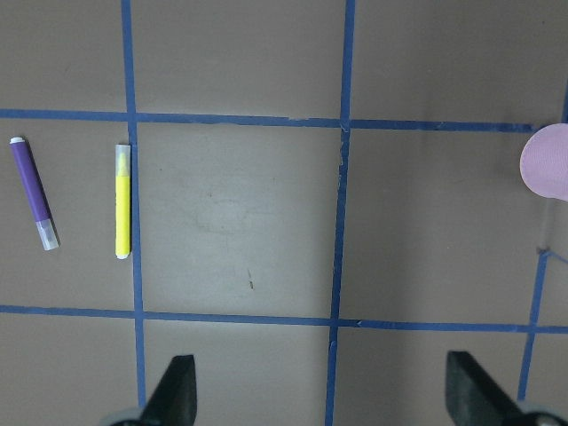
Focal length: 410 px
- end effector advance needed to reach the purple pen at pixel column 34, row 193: 320 millimeters.
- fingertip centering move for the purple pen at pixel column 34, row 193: 304 millimeters left, then 49 millimeters up.
